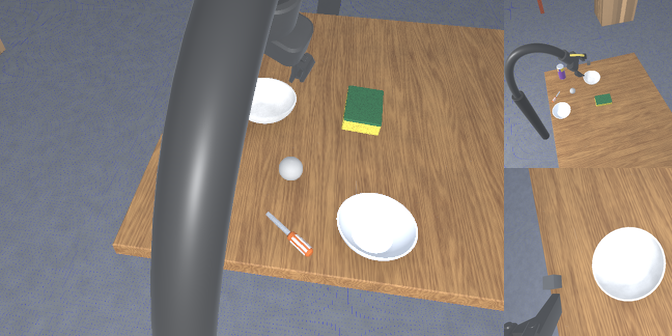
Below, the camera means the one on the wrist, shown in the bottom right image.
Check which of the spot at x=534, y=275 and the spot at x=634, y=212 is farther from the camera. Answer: The spot at x=534, y=275 sits farther back.
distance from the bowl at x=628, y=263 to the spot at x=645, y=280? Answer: 5 centimeters
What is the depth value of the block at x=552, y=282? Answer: The block at x=552, y=282 sits about 34 centimeters away.
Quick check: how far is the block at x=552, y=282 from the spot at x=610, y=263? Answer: Just about 13 centimeters.
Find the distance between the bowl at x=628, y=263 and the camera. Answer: Roughly 30 centimeters from the viewpoint.
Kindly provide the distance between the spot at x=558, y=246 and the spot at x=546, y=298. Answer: Looks like 116 centimeters.
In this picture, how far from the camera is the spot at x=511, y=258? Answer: 171 centimeters.
